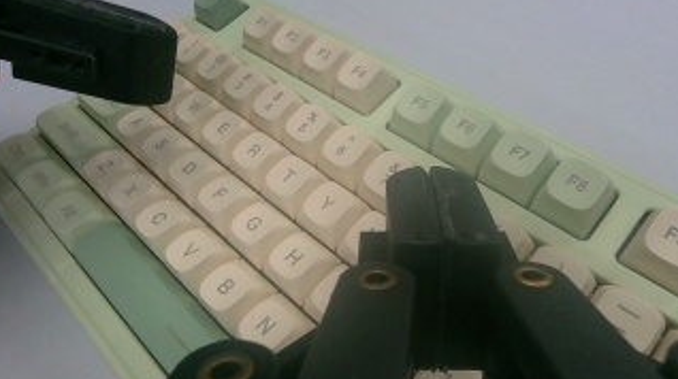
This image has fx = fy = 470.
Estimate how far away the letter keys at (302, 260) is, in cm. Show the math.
Physical size ≈ 1.7 cm
Endpoints: (280, 285), (319, 243)
Size in the image = sqrt((319 - 280)^2 + (285 - 243)^2) = 57 px
Distance from the camera = focal length * physical size / size in the image = 470 * 1.7 / 57 = 14.0 cm
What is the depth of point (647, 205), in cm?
13.3
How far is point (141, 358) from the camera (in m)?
0.132
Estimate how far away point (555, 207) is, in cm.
13.1
